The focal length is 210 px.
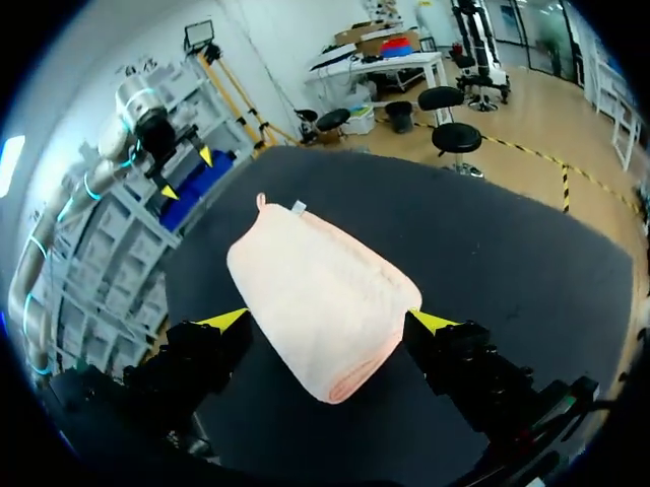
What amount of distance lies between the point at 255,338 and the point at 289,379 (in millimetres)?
105

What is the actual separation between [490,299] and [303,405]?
0.907 ft

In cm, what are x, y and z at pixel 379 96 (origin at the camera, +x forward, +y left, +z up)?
(226.4, -63.9, 188.0)

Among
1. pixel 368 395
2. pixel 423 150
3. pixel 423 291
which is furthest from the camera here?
pixel 423 150

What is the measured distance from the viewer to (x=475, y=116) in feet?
4.552

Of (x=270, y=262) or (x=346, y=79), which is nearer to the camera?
(x=270, y=262)

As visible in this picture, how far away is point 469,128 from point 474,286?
1.116 metres

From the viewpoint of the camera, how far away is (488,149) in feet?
3.718

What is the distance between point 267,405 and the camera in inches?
9.51

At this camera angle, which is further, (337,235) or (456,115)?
(456,115)

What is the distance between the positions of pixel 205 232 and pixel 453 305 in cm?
76.5

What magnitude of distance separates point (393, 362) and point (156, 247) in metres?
2.180

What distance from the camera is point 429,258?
0.275 m

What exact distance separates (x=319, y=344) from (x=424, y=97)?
123.2 centimetres

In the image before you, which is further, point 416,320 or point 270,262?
point 270,262

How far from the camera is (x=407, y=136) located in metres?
1.564

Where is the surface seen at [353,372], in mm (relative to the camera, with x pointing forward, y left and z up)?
(197, -26, -140)

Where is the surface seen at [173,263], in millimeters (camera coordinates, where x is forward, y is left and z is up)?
(707, 646, -89)

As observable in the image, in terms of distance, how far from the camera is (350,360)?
0.672 ft

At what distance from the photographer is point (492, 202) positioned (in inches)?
10.57

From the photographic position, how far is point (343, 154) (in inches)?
21.42

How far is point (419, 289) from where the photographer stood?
25.6 cm

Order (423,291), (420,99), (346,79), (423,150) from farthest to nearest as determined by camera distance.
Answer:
(346,79), (423,150), (420,99), (423,291)
